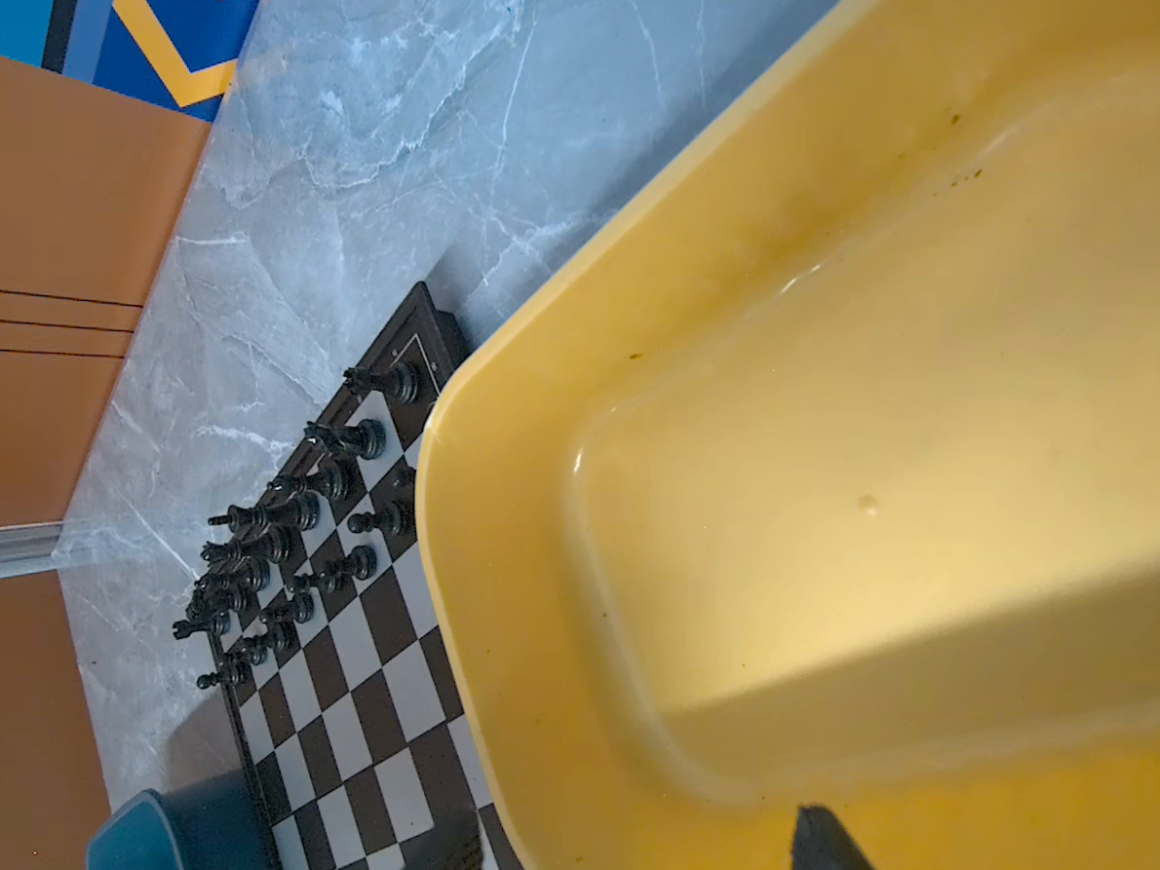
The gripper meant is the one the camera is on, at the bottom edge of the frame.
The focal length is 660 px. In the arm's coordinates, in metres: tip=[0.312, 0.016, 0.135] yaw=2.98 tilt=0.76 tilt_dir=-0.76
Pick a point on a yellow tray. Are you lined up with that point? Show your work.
Yellow tray: at (1010, 487)
Spot straight below the gripper: (884, 632)
Error right in the image ~ 0.031 m
Error up in the image ~ 0.041 m
Image right, in the arm's axes = (cos(yaw), sin(yaw)) = (cos(2.98), sin(2.98)) = (-0.987, 0.161)
Image up, in the arm's axes = (-sin(yaw), cos(yaw)) = (-0.161, -0.987)
Move = error right * image right + error up * image up = 0.031 * (-0.987, 0.161) + 0.041 * (-0.161, -0.987) = (-0.037, -0.035) m
New position = tip + move = (0.312, 0.016) + (-0.037, -0.035) = (0.275, -0.019) m
Distance to move = sqrt((-0.037)**2 + (-0.035)**2) = 0.051 m
Lined up (within 0.02 m)? 0.051 >= 0.02, so no
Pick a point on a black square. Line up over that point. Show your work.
Black square: at (386, 613)
Spot straight below the gripper: (884, 632)
Error right in the image ~ -0.225 m
Error up in the image ~ -0.028 m (measured in the arm's xy plane; from this camera angle, the point appears above the landing spot)
Image right, in the arm's axes = (cos(yaw), sin(yaw)) = (cos(2.98), sin(2.98)) = (-0.987, 0.161)
Image up, in the arm's axes = (-sin(yaw), cos(yaw)) = (-0.161, -0.987)
Move = error right * image right + error up * image up = -0.225 * (-0.987, 0.161) + (-0.028) * (-0.161, -0.987) = (0.227, -0.009) m
New position = tip + move = (0.312, 0.016) + (0.227, -0.009) = (0.539, 0.007) m
Distance to move = sqrt(0.227**2 + (-0.009)**2) = 0.227 m
Lined up before moving (within 0.02 m)? 0.227 >= 0.02, so no
